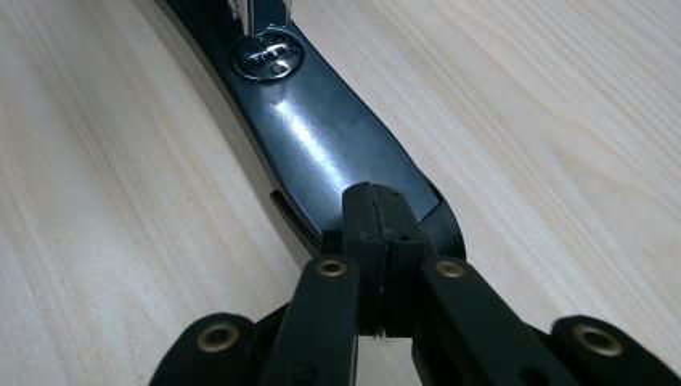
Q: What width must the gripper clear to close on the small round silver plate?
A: approximately 2.6 cm
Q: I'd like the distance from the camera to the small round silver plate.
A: approximately 13.4 cm
